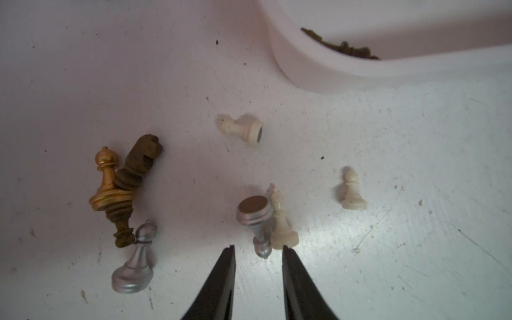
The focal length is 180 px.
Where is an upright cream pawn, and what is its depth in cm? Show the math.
Location: (352, 191)
Endpoints: (354, 171), (354, 209)
Apparent size = 209 - 171 = 38 px
True size ~ 2.5 cm
Distance from the camera = focal length * true size / apparent size = 180 * 2.5 / 38 = 11.8 cm
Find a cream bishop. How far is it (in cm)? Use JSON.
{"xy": [281, 221], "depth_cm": 13.1}
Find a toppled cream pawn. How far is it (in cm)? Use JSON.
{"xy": [240, 128], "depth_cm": 12.3}
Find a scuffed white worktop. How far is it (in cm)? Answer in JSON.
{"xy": [415, 179], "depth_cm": 12.6}
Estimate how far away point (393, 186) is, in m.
0.127
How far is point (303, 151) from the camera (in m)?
0.129
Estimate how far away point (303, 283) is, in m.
0.069
